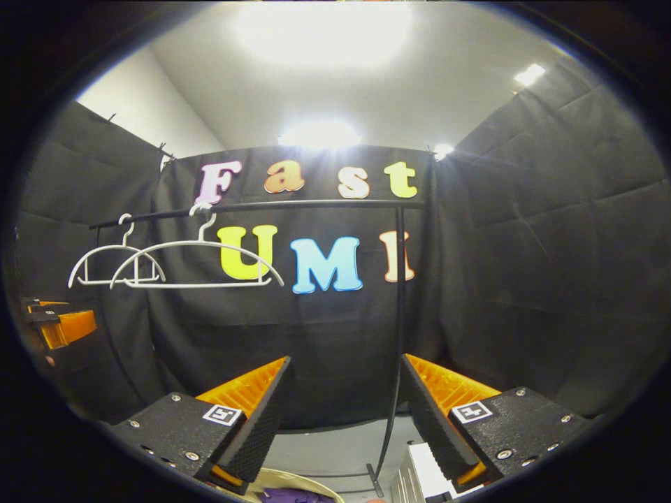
Question: Please verify whether the lens is less than 1000 mm from the spot at pixel (332, 156). (yes/no)
Answer: no

Question: Camera-to-spot at pixel (426, 349) range? Use millimeters.
Answer: 1115 mm

Question: Between the spot at pixel (260, 351) and the spot at pixel (433, 274), how much farther out is the latter? Use millimeters.
Answer: 158 mm

Question: Checking: how far is the spot at pixel (433, 274) from the spot at pixel (395, 115)? Use millimeters.
Answer: 2272 mm

Question: Distance from camera to the spot at pixel (502, 175): does it exceed 1000 mm? (yes/no)
Answer: no

Question: How far back from the lens is the spot at pixel (395, 115)? Use millimeters.
Answer: 2188 mm

Question: What's the depth to the spot at pixel (307, 181)? Use millimeters.
Answer: 1227 mm

